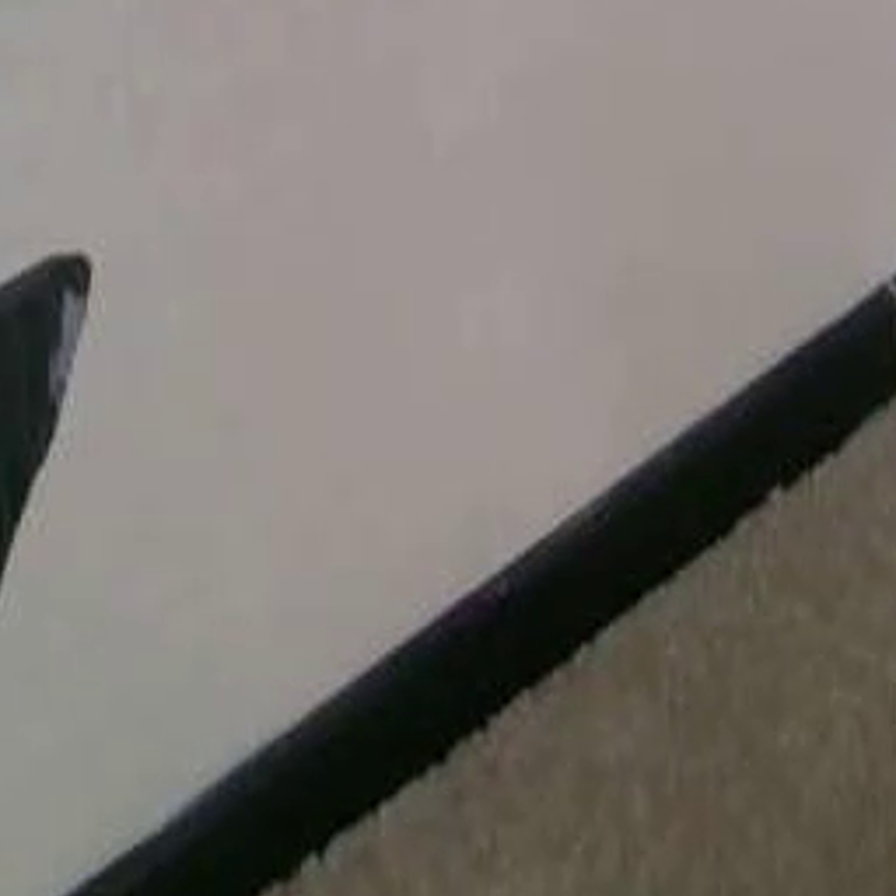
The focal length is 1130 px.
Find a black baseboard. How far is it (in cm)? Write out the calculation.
Position in the image: (327, 771)
Edges: (337, 698), (400, 782)
Size in pixels = √((400 - 337)² + (782 - 698)²) = 105 px
Physical size ≈ 4.6 cm
Depth = focal length × physical size / size in pixels = 1130 × 4.6 / 105 = 49.5 cm
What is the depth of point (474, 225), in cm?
43.4
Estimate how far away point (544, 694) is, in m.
0.52
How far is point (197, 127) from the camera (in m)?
0.36
